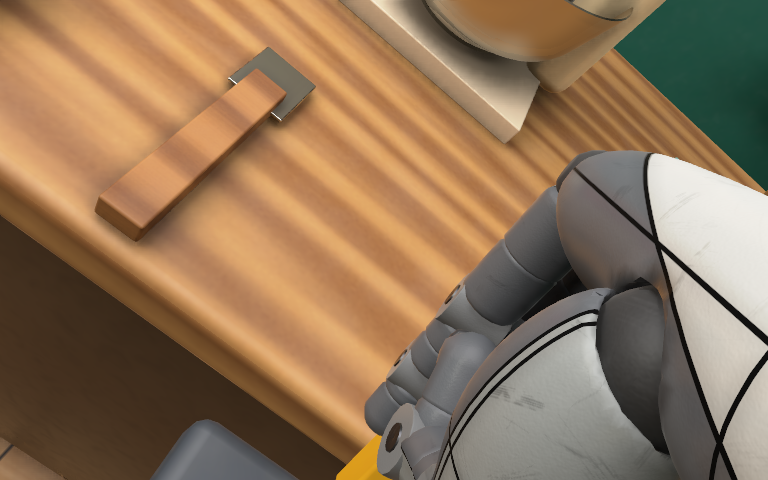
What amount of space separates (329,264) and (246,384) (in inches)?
3.83

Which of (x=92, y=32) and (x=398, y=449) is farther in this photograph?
(x=92, y=32)

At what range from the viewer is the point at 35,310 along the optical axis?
1.946ft

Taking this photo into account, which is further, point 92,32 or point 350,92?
point 350,92

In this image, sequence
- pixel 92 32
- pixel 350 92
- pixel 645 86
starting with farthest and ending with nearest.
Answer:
pixel 645 86 → pixel 350 92 → pixel 92 32

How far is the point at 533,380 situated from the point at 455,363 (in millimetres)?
55

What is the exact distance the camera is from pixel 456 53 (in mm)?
594

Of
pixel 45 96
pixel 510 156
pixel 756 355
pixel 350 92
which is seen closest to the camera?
pixel 756 355

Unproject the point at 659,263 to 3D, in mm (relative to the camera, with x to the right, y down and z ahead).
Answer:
(40, 3, 84)

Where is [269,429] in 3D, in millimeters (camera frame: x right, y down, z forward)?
(-111, 184, 564)

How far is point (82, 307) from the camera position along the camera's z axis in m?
0.548

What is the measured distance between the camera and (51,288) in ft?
1.793

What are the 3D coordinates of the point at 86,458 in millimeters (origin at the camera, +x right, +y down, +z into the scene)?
(-446, 327, 872)

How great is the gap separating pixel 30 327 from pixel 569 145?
0.634 metres

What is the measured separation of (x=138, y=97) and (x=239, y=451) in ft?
0.801

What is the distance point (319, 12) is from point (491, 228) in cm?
25.8

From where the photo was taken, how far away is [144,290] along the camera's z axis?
1.113 feet

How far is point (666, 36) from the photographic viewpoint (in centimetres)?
212.1

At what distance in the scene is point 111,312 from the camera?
0.531 m

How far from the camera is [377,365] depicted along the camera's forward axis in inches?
15.25

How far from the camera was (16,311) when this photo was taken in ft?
2.012

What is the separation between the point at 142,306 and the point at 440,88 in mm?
369

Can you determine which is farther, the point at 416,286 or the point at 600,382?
the point at 416,286
